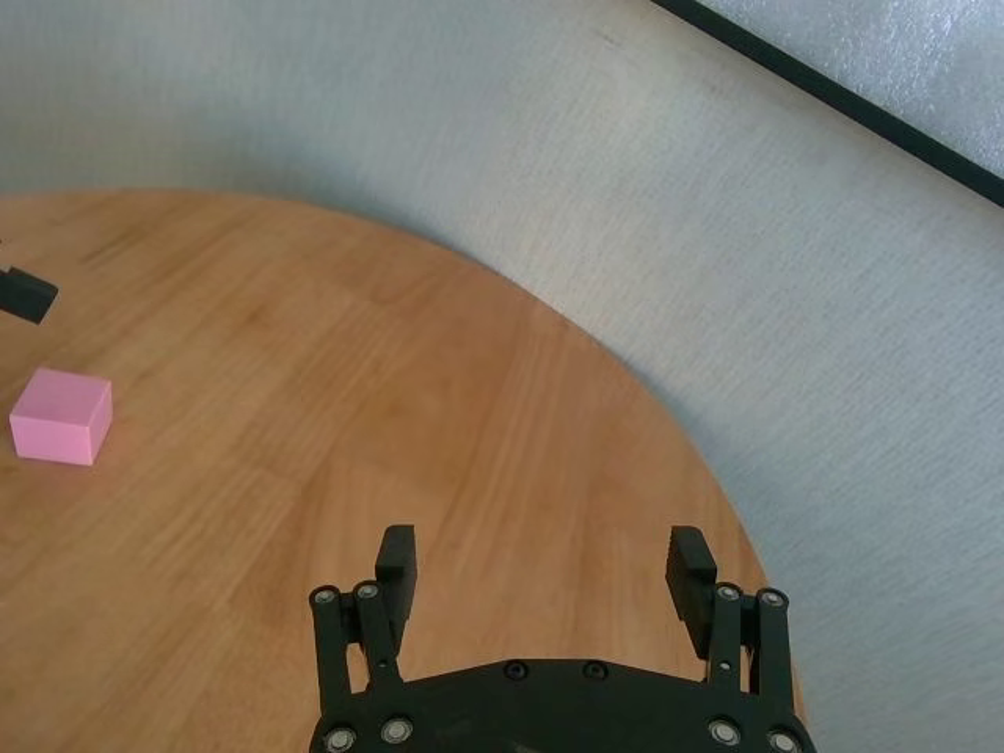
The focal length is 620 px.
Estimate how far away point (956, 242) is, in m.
0.381
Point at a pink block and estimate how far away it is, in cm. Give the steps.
Position in the image: (60, 416)
Opposite edges: (52, 461), (68, 374)
Size in the image = sqrt((68 - 52)^2 + (461 - 374)^2) = 88 px
Actual size ≈ 4.1 cm
Distance from the camera = focal length * actual size / size in the image = 620 * 4.1 / 88 = 28.9 cm
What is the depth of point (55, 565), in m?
0.259
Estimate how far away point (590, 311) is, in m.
0.527
